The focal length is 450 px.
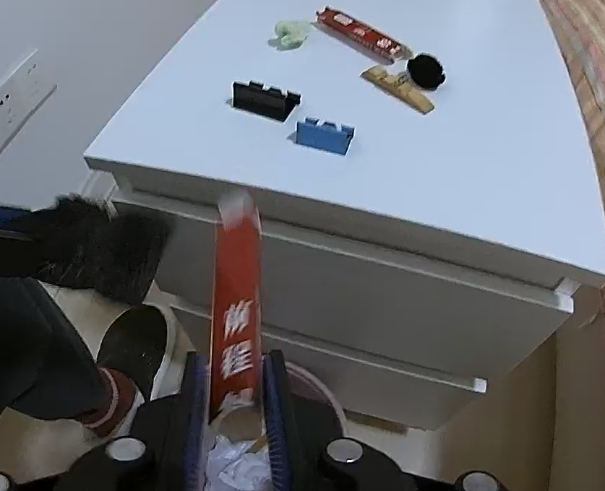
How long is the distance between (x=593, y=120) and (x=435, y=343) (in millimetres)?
420

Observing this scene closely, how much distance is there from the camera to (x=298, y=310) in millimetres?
369

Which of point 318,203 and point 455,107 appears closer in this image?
point 318,203

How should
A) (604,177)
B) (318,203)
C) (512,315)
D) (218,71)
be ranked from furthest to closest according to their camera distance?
(604,177) → (218,71) → (512,315) → (318,203)

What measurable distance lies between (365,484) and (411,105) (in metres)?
0.267

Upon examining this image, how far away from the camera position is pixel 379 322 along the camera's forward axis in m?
0.343

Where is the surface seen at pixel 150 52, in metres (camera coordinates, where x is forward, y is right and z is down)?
(0.987, -0.360, -0.485)

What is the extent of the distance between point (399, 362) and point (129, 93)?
2.808ft

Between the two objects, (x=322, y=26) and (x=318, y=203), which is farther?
(x=322, y=26)

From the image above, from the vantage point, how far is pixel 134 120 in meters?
0.296

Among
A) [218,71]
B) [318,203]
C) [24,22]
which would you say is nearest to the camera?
[318,203]

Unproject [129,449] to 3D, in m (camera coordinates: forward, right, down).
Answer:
(0.074, -0.032, 0.039)

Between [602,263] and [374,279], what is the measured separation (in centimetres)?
15.1

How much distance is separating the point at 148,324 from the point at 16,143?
0.381 meters

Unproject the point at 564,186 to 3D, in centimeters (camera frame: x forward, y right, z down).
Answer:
(25.0, 17.1, -3.8)

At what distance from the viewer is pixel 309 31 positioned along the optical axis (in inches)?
13.70

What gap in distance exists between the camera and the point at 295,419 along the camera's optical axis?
0.303ft

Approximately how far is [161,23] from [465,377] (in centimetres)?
105.4

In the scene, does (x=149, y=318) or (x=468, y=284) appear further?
(x=149, y=318)

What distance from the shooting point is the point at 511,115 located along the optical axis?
289 mm

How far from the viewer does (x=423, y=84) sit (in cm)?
30.0

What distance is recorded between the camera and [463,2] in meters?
0.396

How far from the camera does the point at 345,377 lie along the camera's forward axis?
0.472 meters
